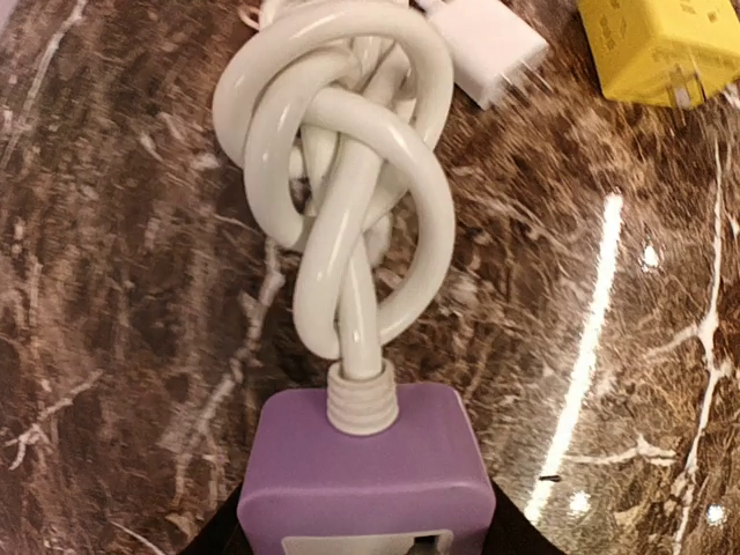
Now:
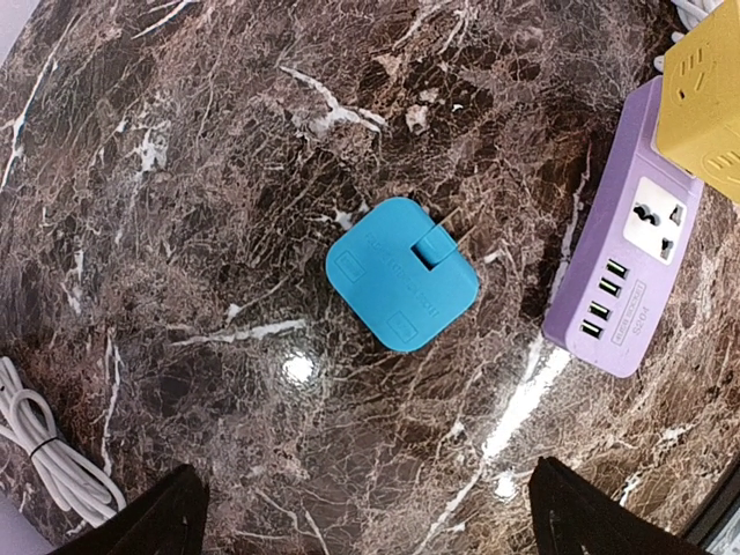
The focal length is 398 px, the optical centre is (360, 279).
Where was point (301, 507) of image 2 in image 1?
out of view
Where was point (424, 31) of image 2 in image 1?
[191, 487]
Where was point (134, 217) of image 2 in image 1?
out of view
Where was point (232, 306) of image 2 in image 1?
out of view
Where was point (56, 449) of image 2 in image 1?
out of view
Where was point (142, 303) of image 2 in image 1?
out of view
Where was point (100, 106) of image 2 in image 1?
[26, 523]
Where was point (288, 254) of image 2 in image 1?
out of view
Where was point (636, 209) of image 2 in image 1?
out of view
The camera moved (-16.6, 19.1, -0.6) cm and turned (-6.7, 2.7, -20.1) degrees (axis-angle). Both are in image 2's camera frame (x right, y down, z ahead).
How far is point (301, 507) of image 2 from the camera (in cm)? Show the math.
Match in image 1: out of view, so can't triangulate
Estimated depth ≈ 21.6 cm
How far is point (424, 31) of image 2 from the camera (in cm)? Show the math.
Match in image 1: (191, 487)
Lens distortion: too large to triangulate
Estimated depth ≈ 19.2 cm
